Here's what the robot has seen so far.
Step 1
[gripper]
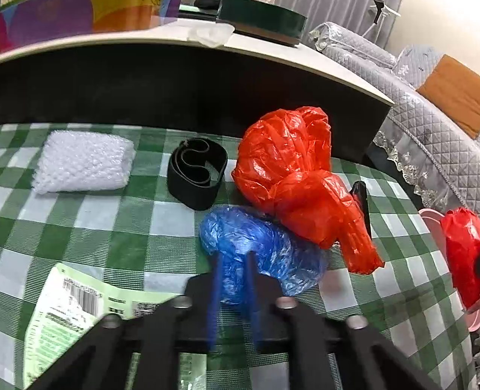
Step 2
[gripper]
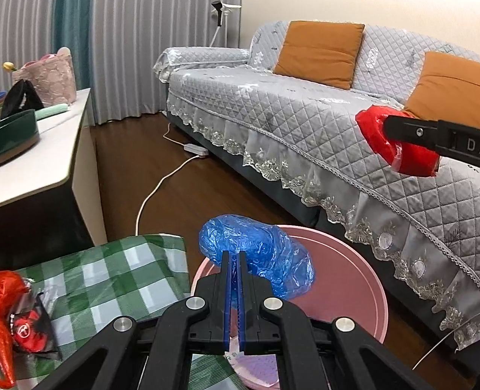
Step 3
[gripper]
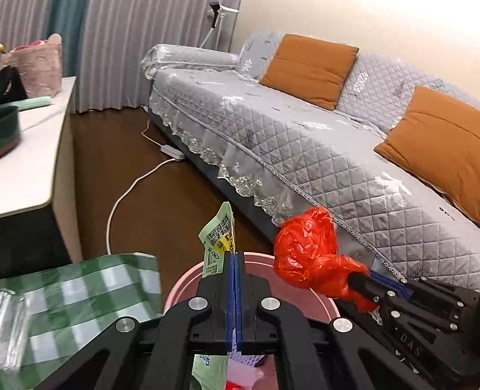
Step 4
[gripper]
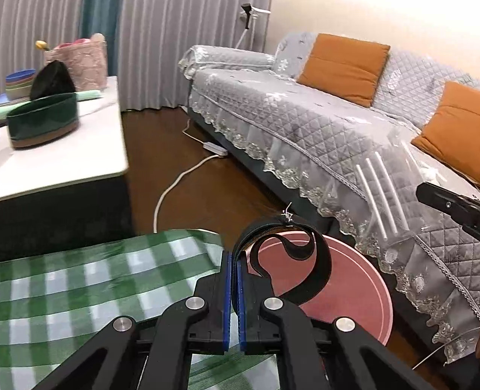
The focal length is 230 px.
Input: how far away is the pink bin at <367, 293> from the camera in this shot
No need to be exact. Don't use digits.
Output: thirty-two centimetres
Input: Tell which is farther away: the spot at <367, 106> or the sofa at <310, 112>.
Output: the spot at <367, 106>
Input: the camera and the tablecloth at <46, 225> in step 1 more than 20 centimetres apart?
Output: no
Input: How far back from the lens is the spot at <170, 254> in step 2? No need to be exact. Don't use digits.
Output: twenty-seven centimetres
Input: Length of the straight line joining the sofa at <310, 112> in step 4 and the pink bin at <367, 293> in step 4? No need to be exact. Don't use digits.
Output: fifty-three centimetres
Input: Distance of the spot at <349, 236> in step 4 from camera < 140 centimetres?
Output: yes
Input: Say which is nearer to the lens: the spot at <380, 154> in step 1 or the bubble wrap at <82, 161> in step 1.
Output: the bubble wrap at <82, 161> in step 1
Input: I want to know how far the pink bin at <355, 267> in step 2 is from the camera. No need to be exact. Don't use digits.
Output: thirty centimetres
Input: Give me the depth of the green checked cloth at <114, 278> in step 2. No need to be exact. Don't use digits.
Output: twenty-one centimetres
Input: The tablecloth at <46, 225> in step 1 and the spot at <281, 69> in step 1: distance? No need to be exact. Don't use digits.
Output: twenty-three centimetres
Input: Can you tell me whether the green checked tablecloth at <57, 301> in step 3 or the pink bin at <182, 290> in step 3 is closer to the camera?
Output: the green checked tablecloth
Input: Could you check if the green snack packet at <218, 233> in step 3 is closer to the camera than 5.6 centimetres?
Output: no
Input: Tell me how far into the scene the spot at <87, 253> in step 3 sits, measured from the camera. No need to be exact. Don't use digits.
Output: fifty-seven centimetres
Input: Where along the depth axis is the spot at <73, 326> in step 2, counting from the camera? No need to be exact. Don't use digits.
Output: fifteen centimetres
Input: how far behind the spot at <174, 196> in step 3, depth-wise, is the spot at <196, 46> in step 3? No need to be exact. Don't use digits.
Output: ninety centimetres
